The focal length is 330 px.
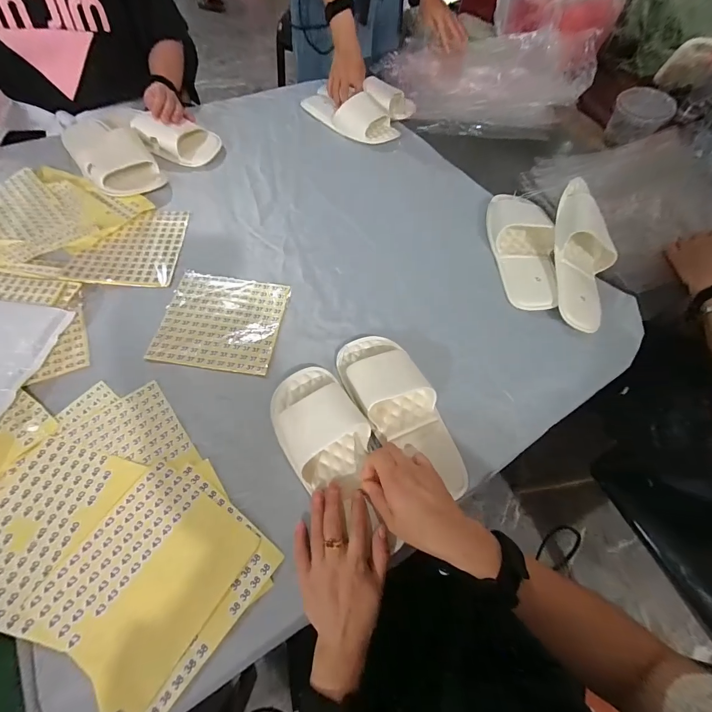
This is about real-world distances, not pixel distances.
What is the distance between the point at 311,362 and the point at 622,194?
2.553 ft

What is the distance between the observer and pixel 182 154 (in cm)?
65.6

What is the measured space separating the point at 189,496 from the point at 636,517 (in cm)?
85.2

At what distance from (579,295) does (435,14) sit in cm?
90.2

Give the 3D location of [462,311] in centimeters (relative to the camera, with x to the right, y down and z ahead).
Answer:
(16.5, -6.9, 51.9)

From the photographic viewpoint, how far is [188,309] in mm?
501

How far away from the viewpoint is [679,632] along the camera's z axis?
888 millimetres

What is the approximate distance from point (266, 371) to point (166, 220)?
35.5 cm

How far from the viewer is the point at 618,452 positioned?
72.3cm

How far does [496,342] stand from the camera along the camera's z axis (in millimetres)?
507

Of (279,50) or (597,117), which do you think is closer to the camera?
(597,117)

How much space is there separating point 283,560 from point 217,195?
61.0cm

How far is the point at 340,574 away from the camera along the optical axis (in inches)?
13.00

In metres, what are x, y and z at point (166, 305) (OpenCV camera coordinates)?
(-0.284, -0.076, 0.502)

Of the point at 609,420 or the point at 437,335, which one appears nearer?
the point at 437,335

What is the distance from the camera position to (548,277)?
21.51 inches

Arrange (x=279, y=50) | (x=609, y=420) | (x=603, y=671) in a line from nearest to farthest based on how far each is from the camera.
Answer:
(x=603, y=671) → (x=609, y=420) → (x=279, y=50)

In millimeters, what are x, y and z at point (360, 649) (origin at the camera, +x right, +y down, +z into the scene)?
(4, 277, 316)

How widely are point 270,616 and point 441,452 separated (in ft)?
0.823

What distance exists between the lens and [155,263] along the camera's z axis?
54.5 centimetres

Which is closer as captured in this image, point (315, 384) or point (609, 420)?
point (315, 384)

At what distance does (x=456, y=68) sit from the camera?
2.920 ft

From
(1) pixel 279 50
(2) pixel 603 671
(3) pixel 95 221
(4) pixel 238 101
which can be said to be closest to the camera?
(2) pixel 603 671
